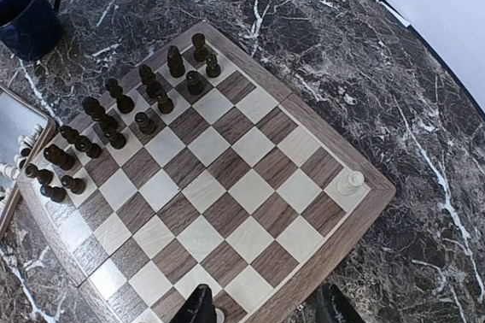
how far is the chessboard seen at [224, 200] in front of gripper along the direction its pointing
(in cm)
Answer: About 14.6 cm along the axis.
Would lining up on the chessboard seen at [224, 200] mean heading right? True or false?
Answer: false
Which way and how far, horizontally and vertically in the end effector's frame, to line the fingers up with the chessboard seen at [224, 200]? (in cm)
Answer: You'd move 3.6 cm left and 6.1 cm down.
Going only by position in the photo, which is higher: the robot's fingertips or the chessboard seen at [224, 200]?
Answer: In the photo, the chessboard seen at [224, 200] appears higher than the robot's fingertips.
